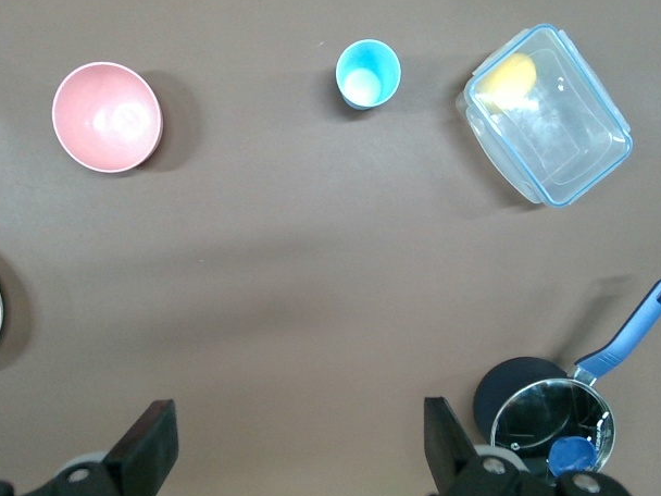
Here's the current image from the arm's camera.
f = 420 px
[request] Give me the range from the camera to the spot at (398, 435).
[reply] About 65.4 centimetres
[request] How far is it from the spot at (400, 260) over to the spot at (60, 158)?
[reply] About 50.7 centimetres
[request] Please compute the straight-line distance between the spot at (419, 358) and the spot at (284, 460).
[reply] About 26.8 centimetres
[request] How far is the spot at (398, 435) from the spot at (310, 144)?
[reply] About 46.4 centimetres
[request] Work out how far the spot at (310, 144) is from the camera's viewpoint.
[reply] About 59.3 centimetres
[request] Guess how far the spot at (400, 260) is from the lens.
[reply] About 61.7 centimetres
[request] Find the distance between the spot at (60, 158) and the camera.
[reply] About 59.1 centimetres
